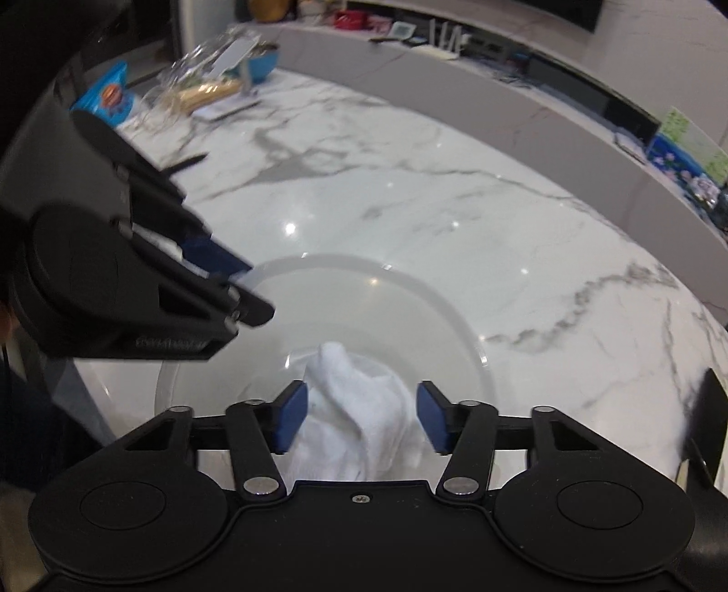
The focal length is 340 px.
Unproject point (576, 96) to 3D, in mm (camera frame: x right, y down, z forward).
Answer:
(1007, -989, 1129)

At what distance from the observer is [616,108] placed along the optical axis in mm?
1025

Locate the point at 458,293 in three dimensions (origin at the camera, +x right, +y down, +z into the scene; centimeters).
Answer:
(8.3, -1.2, 28.4)

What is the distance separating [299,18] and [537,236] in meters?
2.148

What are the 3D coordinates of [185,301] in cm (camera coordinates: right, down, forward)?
(-5.8, -0.2, 10.2)

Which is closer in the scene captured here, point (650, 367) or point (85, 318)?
point (85, 318)

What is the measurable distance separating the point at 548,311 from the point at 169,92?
0.635m

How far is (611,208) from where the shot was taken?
105.6 centimetres

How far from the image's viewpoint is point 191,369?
21.8cm

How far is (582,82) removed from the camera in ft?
3.518

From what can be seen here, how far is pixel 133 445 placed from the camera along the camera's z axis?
2.47 inches

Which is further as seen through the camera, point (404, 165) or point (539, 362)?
point (404, 165)

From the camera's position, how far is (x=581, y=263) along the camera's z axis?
0.329m

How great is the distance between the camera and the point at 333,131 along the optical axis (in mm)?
428

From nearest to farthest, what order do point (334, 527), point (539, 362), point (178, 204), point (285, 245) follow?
1. point (334, 527)
2. point (178, 204)
3. point (539, 362)
4. point (285, 245)

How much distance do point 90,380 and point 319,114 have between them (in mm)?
460

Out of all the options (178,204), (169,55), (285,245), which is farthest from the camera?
(169,55)

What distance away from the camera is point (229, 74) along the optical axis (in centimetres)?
45.4

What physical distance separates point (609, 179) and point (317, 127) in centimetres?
119.5

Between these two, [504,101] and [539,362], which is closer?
[539,362]

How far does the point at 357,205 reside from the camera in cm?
33.6

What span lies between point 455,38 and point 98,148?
5.457 ft

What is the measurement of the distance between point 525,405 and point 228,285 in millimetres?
219
